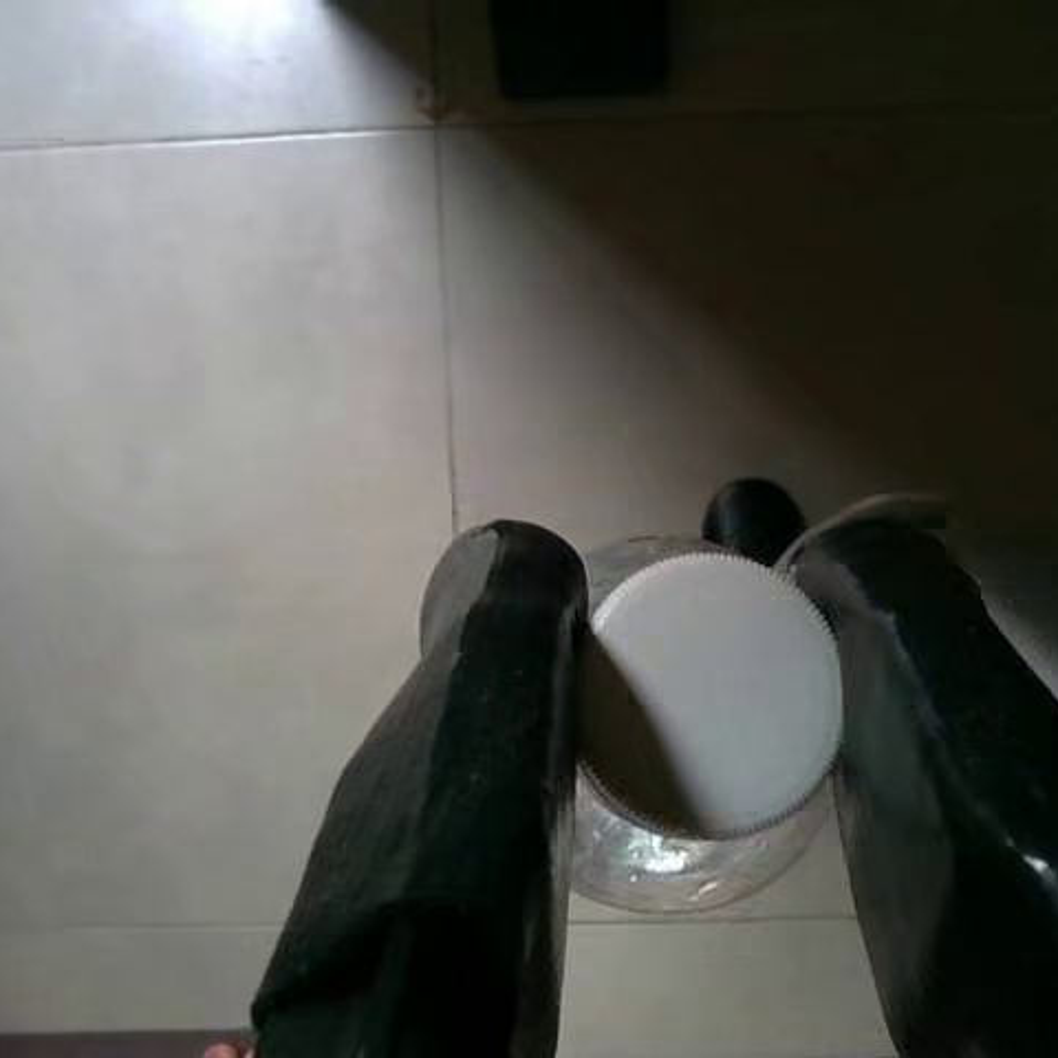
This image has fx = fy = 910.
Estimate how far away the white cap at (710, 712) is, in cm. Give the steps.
Actual size ≈ 2.7 cm
Endpoints: (710, 554), (710, 836)
Apparent size = 836 - 554 = 282 px
Depth = focal length · actual size / apparent size = 910 · 2.7 / 282 = 8.7 cm
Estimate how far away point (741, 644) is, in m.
0.087
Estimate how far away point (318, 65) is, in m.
0.606
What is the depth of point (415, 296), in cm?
61.8
